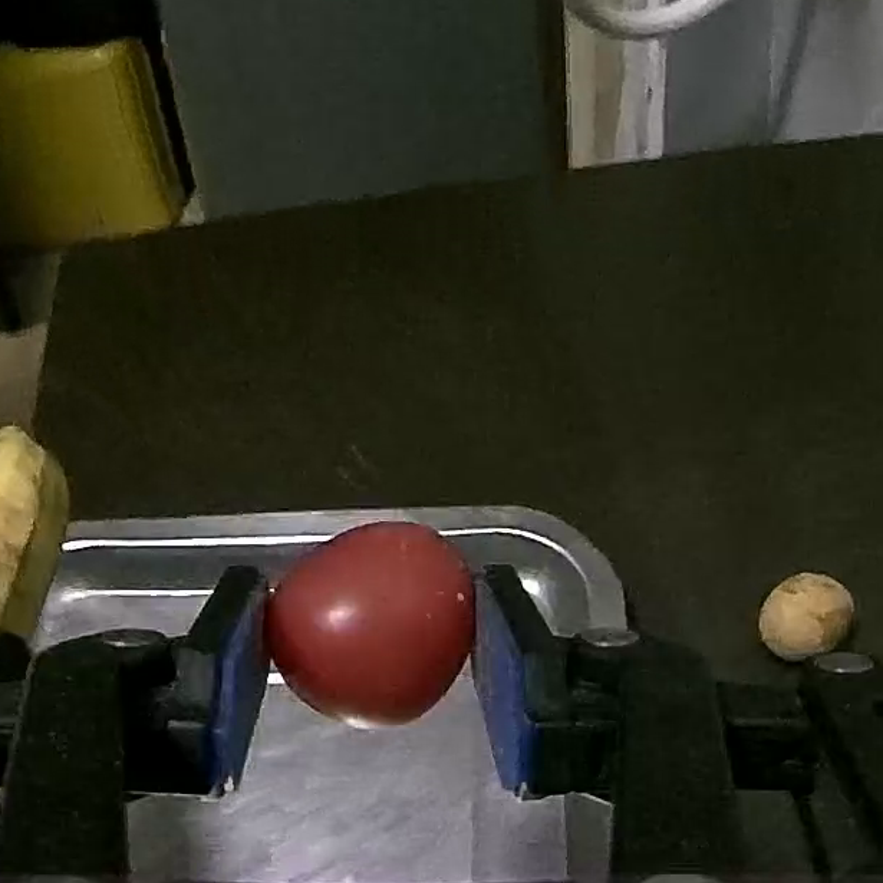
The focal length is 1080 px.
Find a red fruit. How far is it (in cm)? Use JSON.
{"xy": [369, 626], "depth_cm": 13.9}
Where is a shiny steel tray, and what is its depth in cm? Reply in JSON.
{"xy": [329, 807], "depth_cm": 28.7}
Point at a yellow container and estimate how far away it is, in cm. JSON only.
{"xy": [58, 134], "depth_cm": 166.9}
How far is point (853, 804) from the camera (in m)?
0.068
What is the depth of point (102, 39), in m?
1.625
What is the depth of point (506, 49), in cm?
119.3
